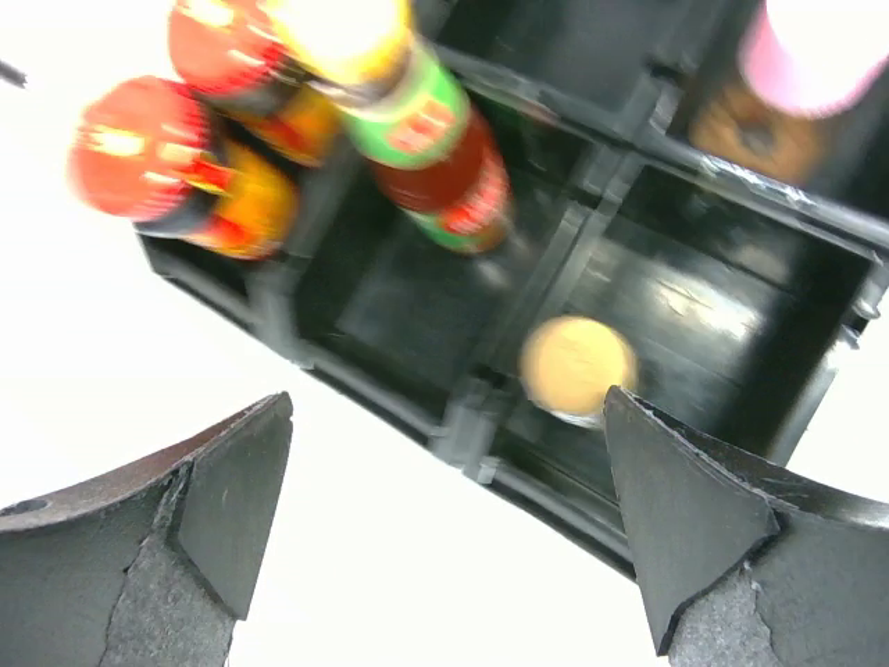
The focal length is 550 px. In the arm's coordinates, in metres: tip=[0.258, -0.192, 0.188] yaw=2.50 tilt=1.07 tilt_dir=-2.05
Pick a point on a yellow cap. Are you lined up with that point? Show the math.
Yellow cap: at (350, 42)
Where the gripper would land if lowered vertically: (513, 412)
Offset right in the image ≈ -0.022 m
Offset up in the image ≈ 0.102 m
Image right, in the arm's axes = (cos(yaw), sin(yaw)) = (cos(2.50), sin(2.50)) = (-0.801, 0.598)
Image up, in the arm's axes = (-sin(yaw), cos(yaw)) = (-0.598, -0.801)
Move = offset right * image right + offset up * image up = -0.022 * (-0.801, 0.598) + 0.102 * (-0.598, -0.801) = (-0.043, -0.095) m
New position = tip + move = (0.258, -0.192) + (-0.043, -0.095) = (0.215, -0.287) m
Distance to move = sqrt((-0.043)^2 + (-0.095)^2) = 0.104 m
Lined up (within 0.02 m)? 0.104 >= 0.02, so no
